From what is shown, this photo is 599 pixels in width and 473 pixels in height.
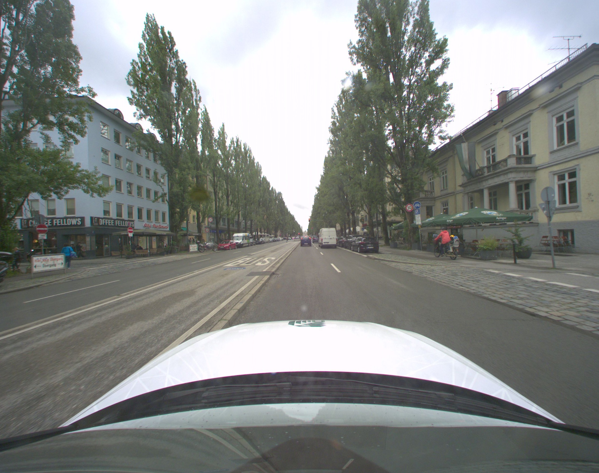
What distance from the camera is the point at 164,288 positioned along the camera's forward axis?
21.7 ft

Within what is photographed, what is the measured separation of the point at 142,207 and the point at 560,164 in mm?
41692

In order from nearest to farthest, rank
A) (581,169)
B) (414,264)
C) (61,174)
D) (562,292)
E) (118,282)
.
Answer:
1. (562,292)
2. (118,282)
3. (414,264)
4. (61,174)
5. (581,169)

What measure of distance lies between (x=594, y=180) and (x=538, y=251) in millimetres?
4537

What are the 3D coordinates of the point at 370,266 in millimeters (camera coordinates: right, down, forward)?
(3201, 1500, 10786)

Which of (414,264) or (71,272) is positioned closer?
(414,264)

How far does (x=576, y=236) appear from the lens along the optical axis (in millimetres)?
13268

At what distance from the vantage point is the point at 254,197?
212 ft

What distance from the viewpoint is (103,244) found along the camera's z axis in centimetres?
2915

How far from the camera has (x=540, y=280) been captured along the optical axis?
20.8 ft

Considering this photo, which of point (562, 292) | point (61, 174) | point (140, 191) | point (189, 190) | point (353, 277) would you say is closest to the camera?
point (562, 292)

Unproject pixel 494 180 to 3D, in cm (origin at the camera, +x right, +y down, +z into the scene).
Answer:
(1457, -414, 1710)

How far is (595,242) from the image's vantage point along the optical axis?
1244cm

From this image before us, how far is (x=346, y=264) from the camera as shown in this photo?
11.7 m

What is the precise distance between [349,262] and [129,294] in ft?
31.2

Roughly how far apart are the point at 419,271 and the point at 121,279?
1260cm

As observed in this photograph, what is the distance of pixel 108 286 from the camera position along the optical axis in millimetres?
8182

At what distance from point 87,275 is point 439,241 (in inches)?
742

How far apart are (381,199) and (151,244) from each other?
31653 mm

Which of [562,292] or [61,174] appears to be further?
[61,174]

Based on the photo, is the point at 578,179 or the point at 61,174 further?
the point at 578,179

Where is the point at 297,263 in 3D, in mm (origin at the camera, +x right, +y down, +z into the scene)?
(-356, 1579, 12818)

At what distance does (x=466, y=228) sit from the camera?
794 inches
